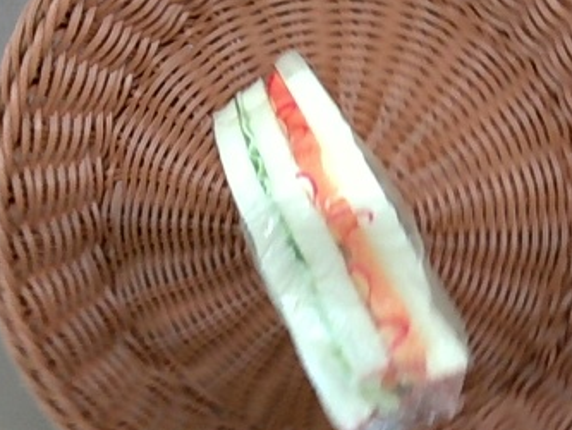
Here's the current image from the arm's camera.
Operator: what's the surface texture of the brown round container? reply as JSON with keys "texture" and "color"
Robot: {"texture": "woven", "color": "brown"}
Operator: Which sits in front relative to the camera, the round reddish-brown wicker basket located at (107, 136) or the sandwich located at (339, 270)?
Robot: the sandwich
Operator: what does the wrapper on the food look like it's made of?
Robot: clear plastic film
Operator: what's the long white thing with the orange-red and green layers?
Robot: a sandwich
